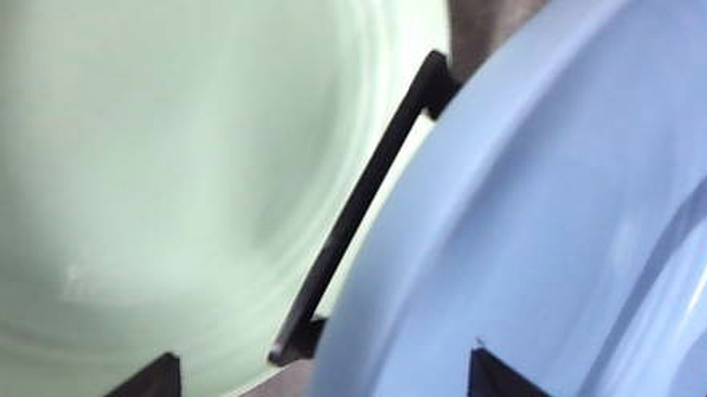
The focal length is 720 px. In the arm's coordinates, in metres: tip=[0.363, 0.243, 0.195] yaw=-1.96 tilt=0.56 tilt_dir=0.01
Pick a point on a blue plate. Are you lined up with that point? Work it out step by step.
Blue plate: at (584, 221)
Going straight down, the gripper lands at: (326, 376)
Offset right in the image: about 0.052 m
Offset up in the image: about 0.036 m
Image right, in the arm's axes = (cos(yaw), sin(yaw)) = (cos(-1.96), sin(-1.96)) = (-0.379, -0.925)
Image up, in the arm's axes = (-sin(yaw), cos(yaw)) = (0.925, -0.379)
Move = offset right * image right + offset up * image up = 0.052 * (-0.379, -0.925) + 0.036 * (0.925, -0.379) = (0.014, -0.062) m
New position = tip + move = (0.363, 0.243) + (0.014, -0.062) = (0.377, 0.181) m
Distance to move = sqrt(0.014^2 + (-0.062)^2) = 0.064 m
Lined up (within 0.02 m)? 0.064 >= 0.02, so no
